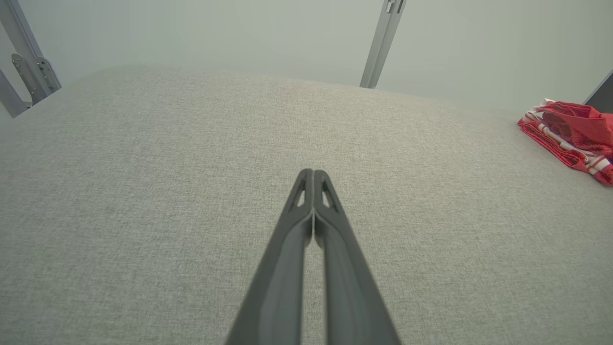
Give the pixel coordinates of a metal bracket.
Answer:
(28, 72)

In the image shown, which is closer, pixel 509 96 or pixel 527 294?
pixel 527 294

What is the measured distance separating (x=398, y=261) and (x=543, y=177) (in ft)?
0.88

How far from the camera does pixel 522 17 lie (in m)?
0.64

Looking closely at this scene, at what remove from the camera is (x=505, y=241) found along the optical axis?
0.21 m

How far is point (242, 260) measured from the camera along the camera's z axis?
0.17 meters

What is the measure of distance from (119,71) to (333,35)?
0.52 meters

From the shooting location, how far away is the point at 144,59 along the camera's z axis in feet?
2.13

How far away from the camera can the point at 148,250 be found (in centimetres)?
16.2

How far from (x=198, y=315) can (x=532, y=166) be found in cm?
42.0

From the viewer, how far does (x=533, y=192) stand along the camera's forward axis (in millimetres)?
265

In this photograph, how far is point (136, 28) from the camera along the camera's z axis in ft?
1.96

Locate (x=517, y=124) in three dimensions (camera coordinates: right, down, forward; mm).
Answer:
(395, -76, 419)

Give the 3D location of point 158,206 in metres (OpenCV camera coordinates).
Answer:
(-0.119, 0.033, 0.186)

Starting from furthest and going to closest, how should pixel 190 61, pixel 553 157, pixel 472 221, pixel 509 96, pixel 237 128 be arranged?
pixel 509 96 → pixel 190 61 → pixel 553 157 → pixel 237 128 → pixel 472 221

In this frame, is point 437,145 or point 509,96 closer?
point 437,145

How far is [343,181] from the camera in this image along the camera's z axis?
0.23 m

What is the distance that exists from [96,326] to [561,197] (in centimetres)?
46.0
